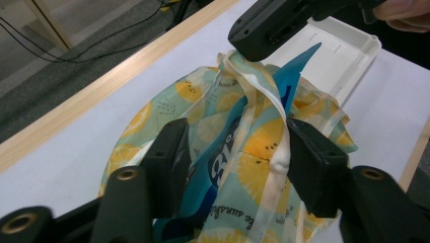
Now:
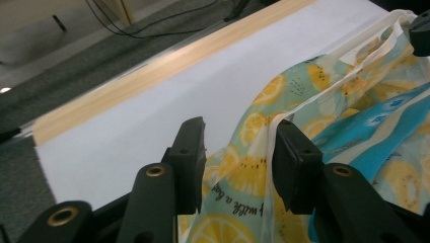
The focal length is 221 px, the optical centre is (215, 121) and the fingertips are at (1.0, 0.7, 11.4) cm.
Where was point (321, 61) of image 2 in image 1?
[191, 75]
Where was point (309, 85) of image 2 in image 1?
[181, 101]
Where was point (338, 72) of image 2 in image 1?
[207, 81]
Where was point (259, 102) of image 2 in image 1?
[125, 134]
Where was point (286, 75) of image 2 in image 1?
[155, 100]
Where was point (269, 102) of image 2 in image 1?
[136, 131]
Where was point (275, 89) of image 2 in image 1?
[140, 117]
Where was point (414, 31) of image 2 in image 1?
[234, 40]
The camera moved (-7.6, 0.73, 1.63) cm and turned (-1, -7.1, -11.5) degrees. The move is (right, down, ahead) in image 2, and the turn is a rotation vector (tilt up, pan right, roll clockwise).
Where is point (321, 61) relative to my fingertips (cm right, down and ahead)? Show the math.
Same point in image 1: (191, 75)
Lens distortion: small
Corrected for the turn = (191, 75) rotated by (1, 7.1, 11.5) degrees = (228, 70)
Parallax in x = 228 - 321 = -93 px
Pixels from centre = 228 - 215 = 13 px
Depth = (focal length * move right - pixels from centre * move ahead) / parallax = (221 * (-7.6) - 13 * 1.63) / (-93) = (-1679.6 - 21.19) / (-93) = -1700.79 / (-93) = 18.3 cm
Right of the camera ≈ 8.9 cm
Down from the camera ≈ -5.1 cm
Offset = (right, down, depth) - fingertips = (8.9, -5.1, 18.3) - (1.0, 0.7, 11.4) = (7.9, -5.8, 6.9) cm
Would closing now pinch that exact spot? no
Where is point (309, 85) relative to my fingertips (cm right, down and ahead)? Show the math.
Same point in image 1: (181, 101)
Lens distortion: small
Corrected for the turn = (181, 101) rotated by (1, 7.1, 11.5) degrees = (213, 94)
Parallax in x = 213 - 309 = -96 px
Pixels from centre = 213 - 215 = -2 px
Depth = (focal length * move right - pixels from centre * move ahead) / parallax = (221 * (-7.6) - (-2) * 1.63) / (-96) = (-1679.6 - (-3.26)) / (-96) = -1676.34 / (-96) = 17.5 cm
Right of the camera = (x - centre x) * depth / focal length = (309 - 215) * 17.5 / 221 = 7.4 cm
Down from the camera = (y - centre y) * depth / focal length = (85 - 121) * 17.5 / 221 = -2.9 cm
Offset = (right, down, depth) - fingertips = (7.4, -2.9, 17.5) - (1.0, 0.7, 11.4) = (6.4, -3.6, 6.1) cm
Would closing now pinch that exact spot? no
